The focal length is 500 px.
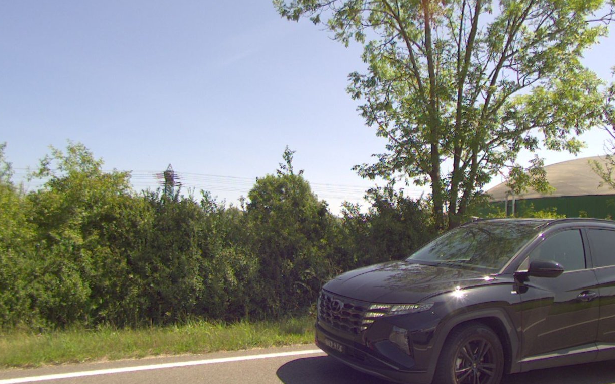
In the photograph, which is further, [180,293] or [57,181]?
[57,181]

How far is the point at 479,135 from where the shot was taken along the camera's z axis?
32.4 feet

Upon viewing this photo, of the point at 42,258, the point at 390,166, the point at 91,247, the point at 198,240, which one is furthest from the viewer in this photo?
the point at 390,166

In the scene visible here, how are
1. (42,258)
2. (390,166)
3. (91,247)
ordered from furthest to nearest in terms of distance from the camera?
(390,166), (91,247), (42,258)

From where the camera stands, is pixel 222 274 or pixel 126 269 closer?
pixel 126 269

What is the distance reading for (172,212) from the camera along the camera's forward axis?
338 inches

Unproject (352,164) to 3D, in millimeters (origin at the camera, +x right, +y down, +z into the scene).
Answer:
(1031, -606, 11464)

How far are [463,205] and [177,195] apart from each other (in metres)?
6.05

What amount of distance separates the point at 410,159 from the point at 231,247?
173 inches

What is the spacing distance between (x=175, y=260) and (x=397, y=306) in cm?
483

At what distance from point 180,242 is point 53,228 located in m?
1.95

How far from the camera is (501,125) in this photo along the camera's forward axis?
11.1 meters

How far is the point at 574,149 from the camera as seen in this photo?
11227 millimetres

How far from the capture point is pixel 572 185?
3294 centimetres

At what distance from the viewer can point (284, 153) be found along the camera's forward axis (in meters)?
9.85

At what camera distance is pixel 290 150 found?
9.88 m

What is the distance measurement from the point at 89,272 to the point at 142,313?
100 centimetres

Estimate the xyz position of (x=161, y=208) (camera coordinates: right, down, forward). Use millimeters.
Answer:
(-2503, 281, 8496)

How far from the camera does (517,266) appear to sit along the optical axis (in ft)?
14.8

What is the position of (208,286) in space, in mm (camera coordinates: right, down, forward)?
(-1588, 1465, 7833)

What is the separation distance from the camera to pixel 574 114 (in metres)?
11.1

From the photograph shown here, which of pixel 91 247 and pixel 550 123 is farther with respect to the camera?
pixel 550 123

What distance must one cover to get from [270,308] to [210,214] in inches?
80.3
